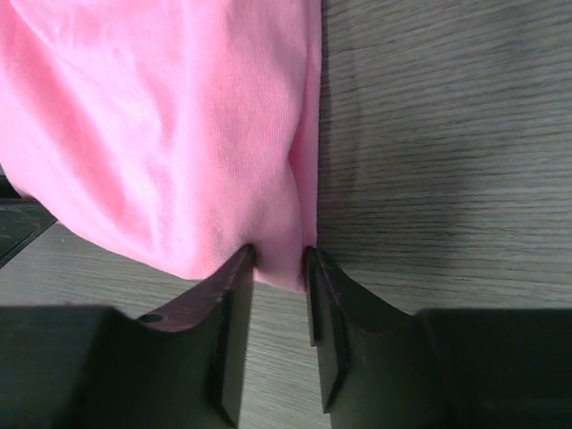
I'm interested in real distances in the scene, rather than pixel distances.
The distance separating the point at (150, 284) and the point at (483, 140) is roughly 20.2 cm.
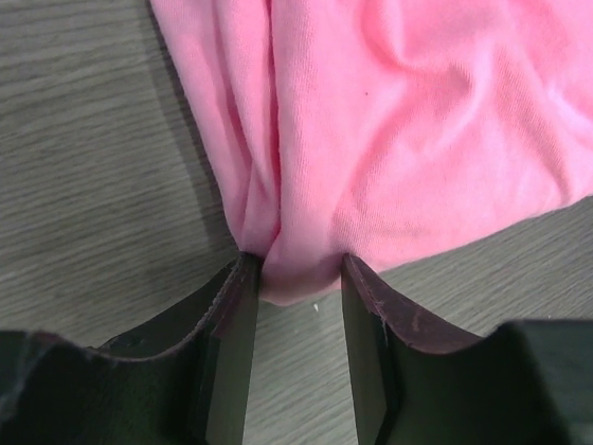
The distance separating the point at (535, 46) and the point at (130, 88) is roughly 14.5 cm.
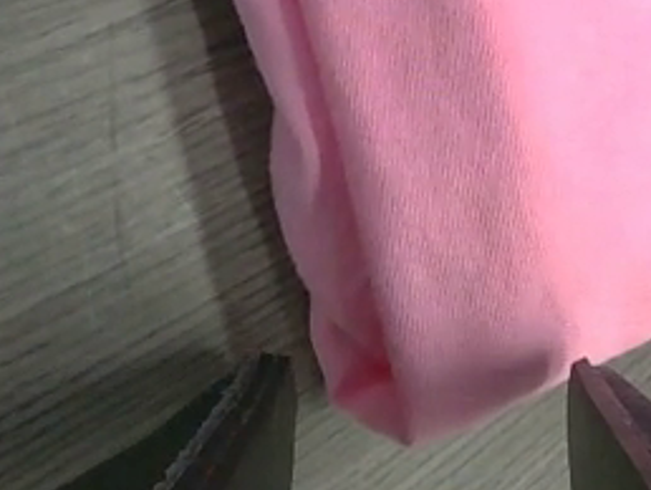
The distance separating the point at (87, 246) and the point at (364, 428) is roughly 5.8 cm.
